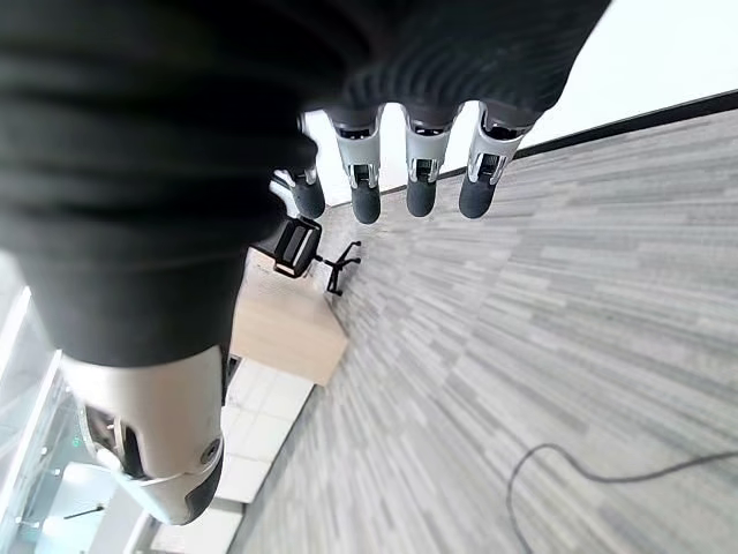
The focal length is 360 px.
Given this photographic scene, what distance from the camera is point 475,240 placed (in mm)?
1374

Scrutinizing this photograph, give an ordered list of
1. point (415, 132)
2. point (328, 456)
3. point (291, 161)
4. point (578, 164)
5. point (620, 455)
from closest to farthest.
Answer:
1. point (291, 161)
2. point (415, 132)
3. point (620, 455)
4. point (578, 164)
5. point (328, 456)

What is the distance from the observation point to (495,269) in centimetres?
121.0

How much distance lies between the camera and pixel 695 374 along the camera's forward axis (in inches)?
24.89

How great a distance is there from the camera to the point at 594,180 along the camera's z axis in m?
1.008

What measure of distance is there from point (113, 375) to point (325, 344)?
7.409 feet

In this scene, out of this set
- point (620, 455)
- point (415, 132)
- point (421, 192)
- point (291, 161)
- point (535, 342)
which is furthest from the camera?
point (535, 342)

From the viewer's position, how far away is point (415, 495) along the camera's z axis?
3.666 ft

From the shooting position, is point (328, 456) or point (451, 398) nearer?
point (451, 398)

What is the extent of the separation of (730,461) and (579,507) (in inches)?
10.50

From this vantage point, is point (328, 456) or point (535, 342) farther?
point (328, 456)

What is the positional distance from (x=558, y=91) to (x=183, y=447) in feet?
0.365

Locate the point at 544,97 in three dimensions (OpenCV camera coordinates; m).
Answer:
(0.040, -0.041, 0.076)

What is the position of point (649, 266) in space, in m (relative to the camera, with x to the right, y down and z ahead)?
(0.635, -0.058, 0.781)

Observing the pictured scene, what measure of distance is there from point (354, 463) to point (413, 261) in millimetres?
946

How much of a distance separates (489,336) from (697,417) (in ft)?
1.756

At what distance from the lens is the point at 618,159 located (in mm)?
966

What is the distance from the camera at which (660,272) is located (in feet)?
2.486

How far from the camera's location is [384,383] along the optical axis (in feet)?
5.090

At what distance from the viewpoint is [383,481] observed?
4.227 feet

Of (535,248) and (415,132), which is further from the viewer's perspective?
(535,248)

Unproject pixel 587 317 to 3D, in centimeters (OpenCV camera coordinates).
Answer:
(55.1, 5.8, 85.8)

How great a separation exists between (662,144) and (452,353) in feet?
2.551
